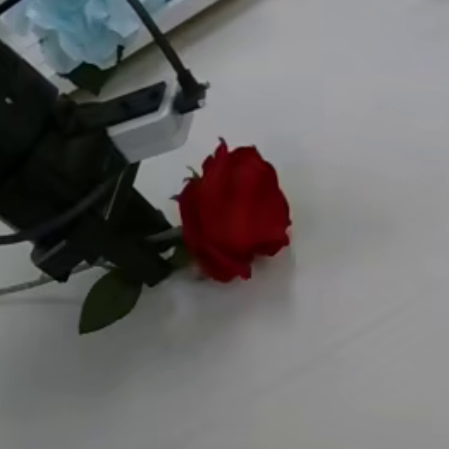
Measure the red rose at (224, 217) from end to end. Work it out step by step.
Actual size ≈ 7.4 cm
Edges: (188, 249), (275, 174)
Size in pixels = √((275 − 188)² + (249 − 174)²) = 115 px
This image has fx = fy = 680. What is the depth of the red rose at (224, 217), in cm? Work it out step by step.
Distance = focal length × actual size / size in pixels = 680 × 7.4 / 115 = 43.8 cm
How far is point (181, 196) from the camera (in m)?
0.442
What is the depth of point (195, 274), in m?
0.489
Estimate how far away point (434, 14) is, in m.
0.559
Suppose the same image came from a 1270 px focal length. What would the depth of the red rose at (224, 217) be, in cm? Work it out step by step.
Distance = focal length × actual size / size in pixels = 1270 × 7.4 / 115 = 81.7 cm
